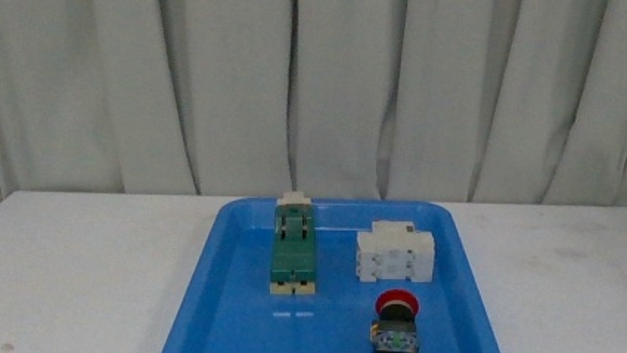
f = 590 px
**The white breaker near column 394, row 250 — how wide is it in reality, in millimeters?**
76 mm, roughly.

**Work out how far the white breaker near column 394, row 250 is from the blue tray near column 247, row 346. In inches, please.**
roughly 7 in

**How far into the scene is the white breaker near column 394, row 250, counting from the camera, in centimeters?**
About 58 cm.

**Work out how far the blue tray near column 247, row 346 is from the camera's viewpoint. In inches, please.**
Close to 20 in.

